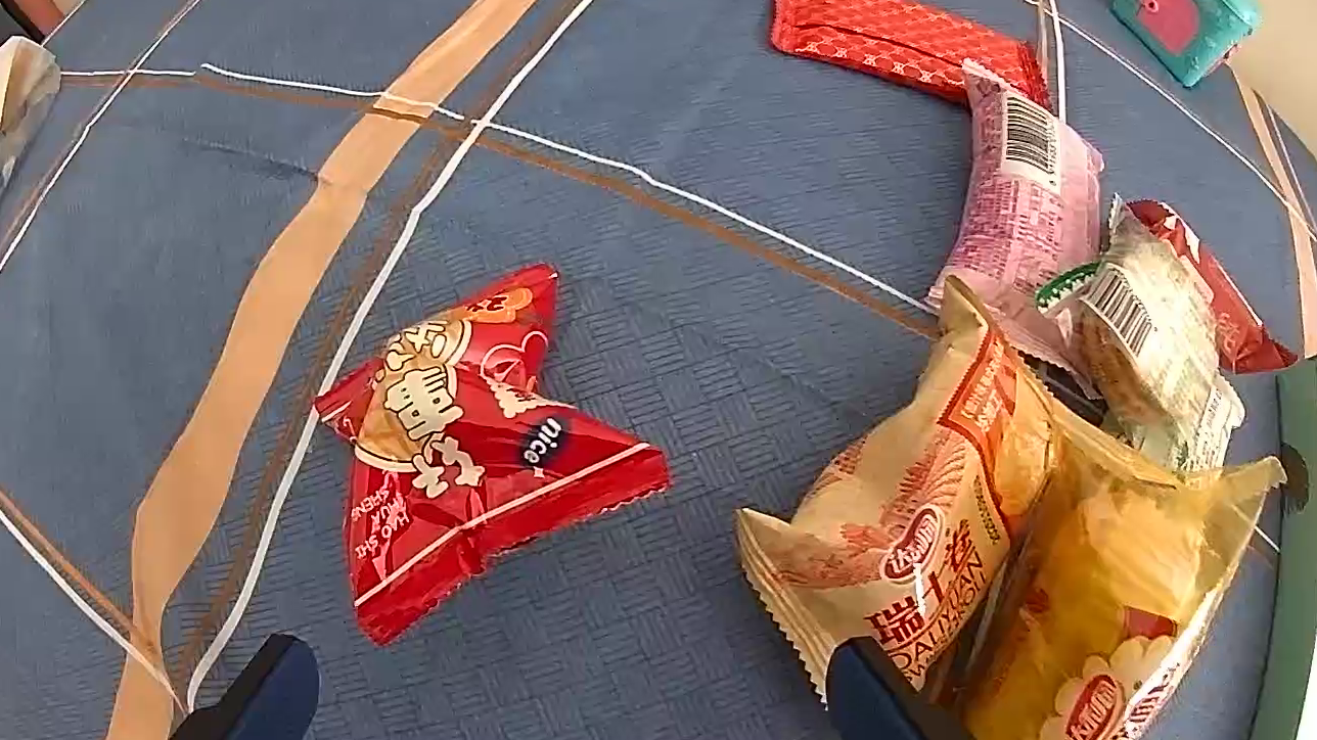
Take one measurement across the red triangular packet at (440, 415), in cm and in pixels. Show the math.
True span ≈ 5.2 cm
Edges: (395, 334), (515, 547)
Span in pixels = √((515 − 395)² + (547 − 334)²) = 244 px
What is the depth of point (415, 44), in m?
0.201
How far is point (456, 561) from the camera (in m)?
0.124
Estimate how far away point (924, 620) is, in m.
0.113
